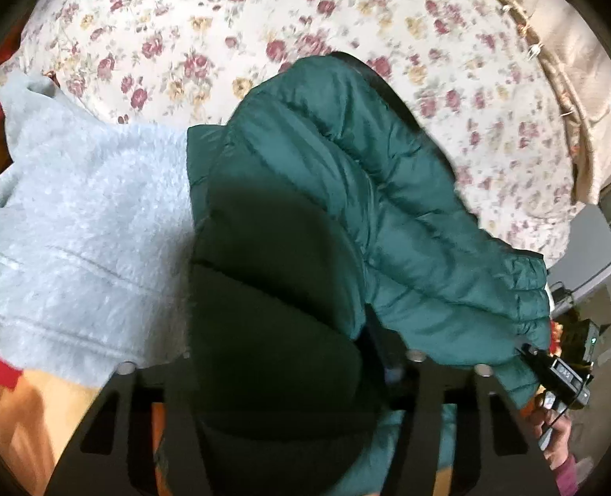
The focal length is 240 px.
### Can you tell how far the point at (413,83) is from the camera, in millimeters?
Looks like 208 mm.

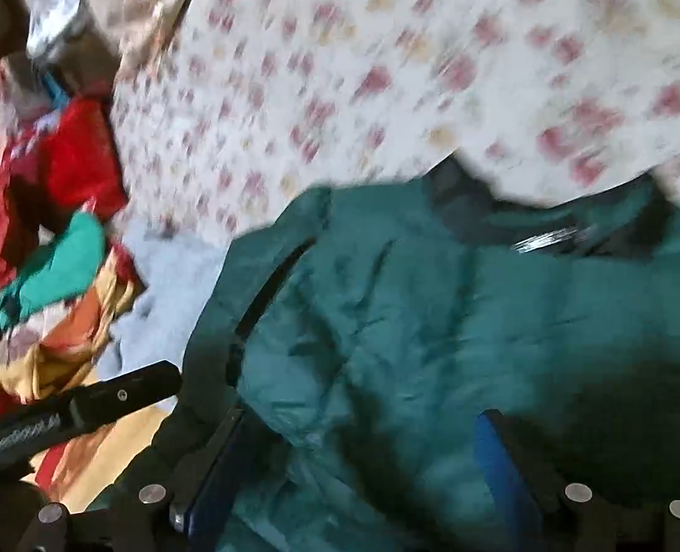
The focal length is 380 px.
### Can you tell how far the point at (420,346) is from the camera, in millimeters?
Looks like 175 mm.

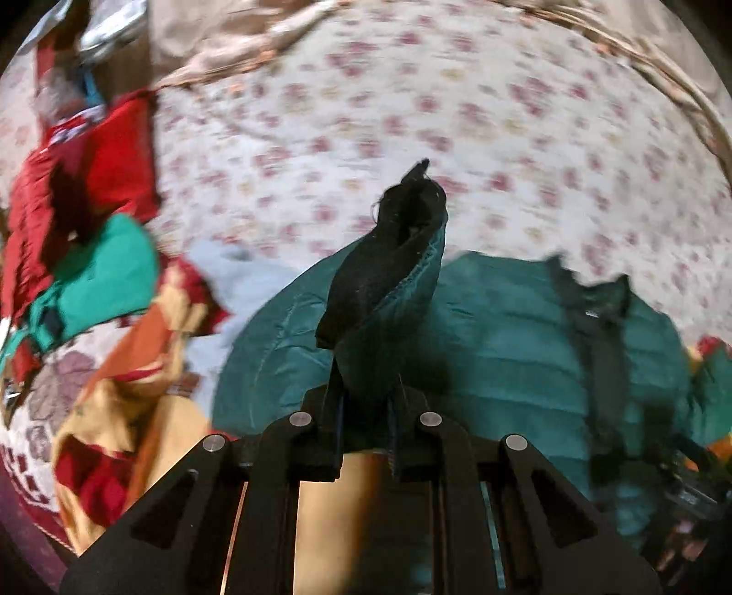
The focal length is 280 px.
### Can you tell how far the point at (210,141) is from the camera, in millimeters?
Looks like 377 mm.

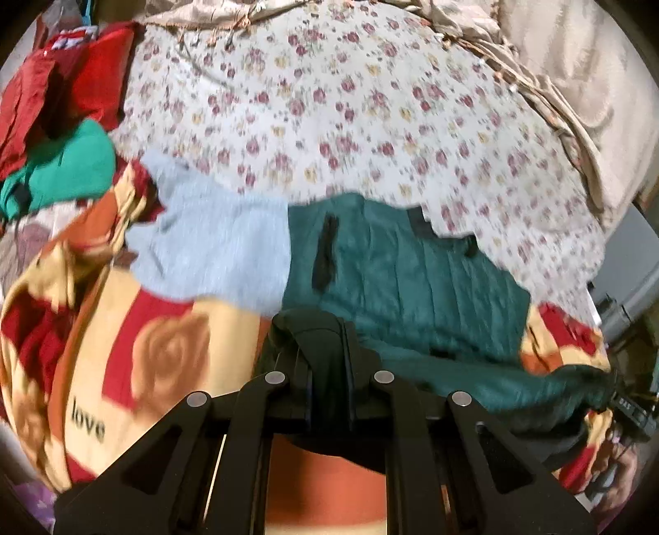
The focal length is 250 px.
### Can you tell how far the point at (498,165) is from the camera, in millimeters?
Looks like 414 mm.

